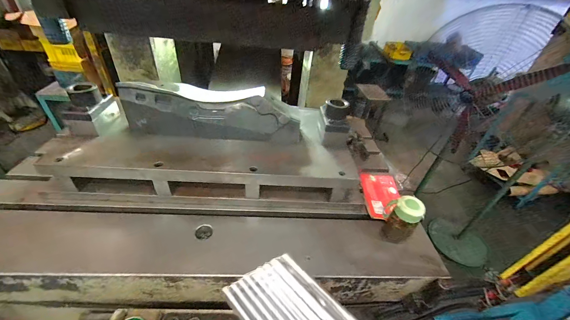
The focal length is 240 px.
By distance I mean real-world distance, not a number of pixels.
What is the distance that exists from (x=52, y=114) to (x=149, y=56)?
90.9 cm

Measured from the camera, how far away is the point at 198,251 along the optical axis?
63.1cm

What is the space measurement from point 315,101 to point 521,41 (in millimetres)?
983

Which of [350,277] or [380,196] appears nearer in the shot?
[350,277]

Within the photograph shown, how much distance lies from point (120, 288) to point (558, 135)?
88.09 inches

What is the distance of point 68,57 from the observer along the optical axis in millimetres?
1394

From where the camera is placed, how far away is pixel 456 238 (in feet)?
6.838

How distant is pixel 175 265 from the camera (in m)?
0.589

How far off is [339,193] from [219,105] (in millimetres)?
435

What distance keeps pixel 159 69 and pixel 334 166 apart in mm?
922

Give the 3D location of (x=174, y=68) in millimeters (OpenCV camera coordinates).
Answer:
(-581, -480, 1277)

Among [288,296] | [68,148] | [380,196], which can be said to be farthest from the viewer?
[380,196]

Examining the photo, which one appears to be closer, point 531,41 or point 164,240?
point 164,240

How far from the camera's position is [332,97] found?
1145 millimetres

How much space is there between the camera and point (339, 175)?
2.239 ft

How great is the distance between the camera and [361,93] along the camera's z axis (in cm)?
276.1

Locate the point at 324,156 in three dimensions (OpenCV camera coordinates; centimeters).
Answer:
(11.7, -1.0, 72.2)

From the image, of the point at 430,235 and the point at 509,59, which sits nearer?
the point at 509,59

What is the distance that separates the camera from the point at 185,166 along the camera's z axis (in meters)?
0.661

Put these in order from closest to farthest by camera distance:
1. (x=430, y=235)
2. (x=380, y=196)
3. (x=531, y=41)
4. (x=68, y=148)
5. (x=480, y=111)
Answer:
(x=68, y=148) < (x=380, y=196) < (x=531, y=41) < (x=480, y=111) < (x=430, y=235)

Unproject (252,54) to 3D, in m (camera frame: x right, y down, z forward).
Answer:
(-0.198, -0.639, 1.463)

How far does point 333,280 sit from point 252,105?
0.521 metres

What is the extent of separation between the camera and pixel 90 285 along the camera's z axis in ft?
1.846
